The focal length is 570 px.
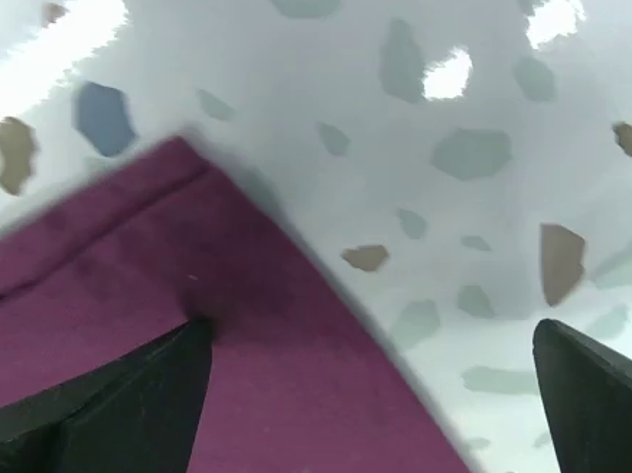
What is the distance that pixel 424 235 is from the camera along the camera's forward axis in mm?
138

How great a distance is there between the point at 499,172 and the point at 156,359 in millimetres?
85

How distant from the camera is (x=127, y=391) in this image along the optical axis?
0.102m

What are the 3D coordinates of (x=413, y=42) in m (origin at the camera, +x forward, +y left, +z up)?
(0.112, -0.019, 0.038)

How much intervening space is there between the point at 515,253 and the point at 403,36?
0.203 feet

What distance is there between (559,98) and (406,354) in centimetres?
8.1

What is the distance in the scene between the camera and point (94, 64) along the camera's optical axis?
117mm

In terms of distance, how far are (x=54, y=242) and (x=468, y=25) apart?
105 millimetres

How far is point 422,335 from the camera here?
0.157 m

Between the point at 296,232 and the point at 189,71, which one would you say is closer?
the point at 189,71

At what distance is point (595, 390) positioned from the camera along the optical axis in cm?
10.1

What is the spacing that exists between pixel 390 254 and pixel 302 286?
24 millimetres

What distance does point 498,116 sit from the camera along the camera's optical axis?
4.74 inches

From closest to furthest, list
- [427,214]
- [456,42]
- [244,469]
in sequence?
[456,42], [427,214], [244,469]

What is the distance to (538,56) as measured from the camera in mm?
113

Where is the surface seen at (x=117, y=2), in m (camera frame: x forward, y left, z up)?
(0.110, 0.036, 0.043)

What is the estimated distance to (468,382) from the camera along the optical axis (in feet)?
0.550

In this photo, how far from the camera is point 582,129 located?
0.398ft

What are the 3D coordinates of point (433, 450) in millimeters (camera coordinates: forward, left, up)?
(186, -40, -73)

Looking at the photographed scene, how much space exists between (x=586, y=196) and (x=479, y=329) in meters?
0.047

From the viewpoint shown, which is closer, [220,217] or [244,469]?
[220,217]

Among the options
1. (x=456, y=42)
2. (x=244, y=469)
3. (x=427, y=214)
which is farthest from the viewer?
(x=244, y=469)

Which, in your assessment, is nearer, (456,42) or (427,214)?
(456,42)
